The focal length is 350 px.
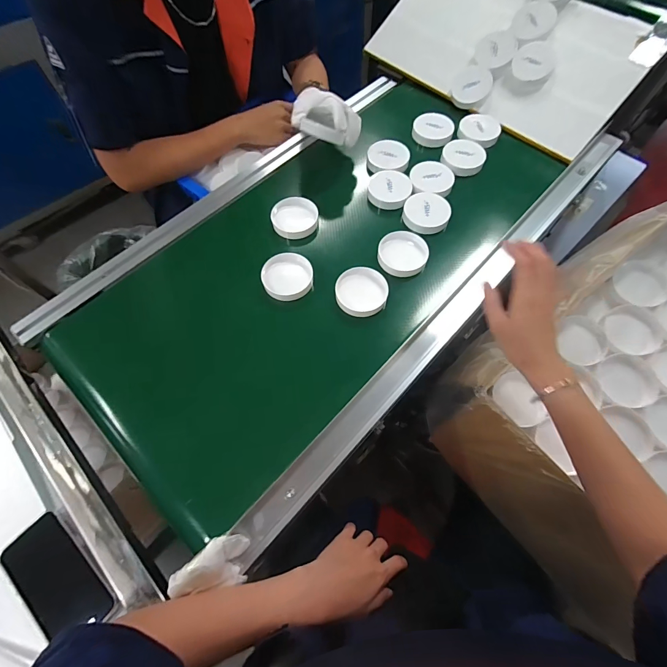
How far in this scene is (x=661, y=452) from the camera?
0.466 metres

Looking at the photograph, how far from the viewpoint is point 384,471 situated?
111.2 centimetres

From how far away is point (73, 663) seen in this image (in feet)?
0.811

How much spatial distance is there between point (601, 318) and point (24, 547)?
32.75 inches

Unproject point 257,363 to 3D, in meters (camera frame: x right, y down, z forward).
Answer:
(-0.154, 0.062, 0.705)

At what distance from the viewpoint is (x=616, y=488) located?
13.83 inches

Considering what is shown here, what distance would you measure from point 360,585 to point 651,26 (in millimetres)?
1012

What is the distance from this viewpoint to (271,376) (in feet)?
2.323

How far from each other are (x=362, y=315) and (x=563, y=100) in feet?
1.918

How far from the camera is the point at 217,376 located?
67.5 cm

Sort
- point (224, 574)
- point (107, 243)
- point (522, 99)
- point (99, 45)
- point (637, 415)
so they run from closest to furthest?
point (224, 574), point (637, 415), point (99, 45), point (522, 99), point (107, 243)

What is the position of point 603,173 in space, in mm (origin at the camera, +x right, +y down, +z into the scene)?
(518, -306, 665)

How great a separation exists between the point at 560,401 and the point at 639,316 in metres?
0.259

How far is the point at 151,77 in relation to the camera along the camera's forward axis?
63.9 centimetres

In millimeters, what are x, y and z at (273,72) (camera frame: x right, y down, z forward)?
(-135, -591, 786)

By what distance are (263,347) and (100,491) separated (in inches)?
14.11

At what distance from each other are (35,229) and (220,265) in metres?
1.393

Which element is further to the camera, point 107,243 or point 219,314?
point 107,243

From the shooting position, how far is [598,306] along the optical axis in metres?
0.545

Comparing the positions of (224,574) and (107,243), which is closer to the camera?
(224,574)

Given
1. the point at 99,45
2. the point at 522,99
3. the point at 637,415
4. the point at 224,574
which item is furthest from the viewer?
the point at 522,99

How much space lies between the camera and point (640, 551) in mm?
326

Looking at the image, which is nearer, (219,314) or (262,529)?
(262,529)
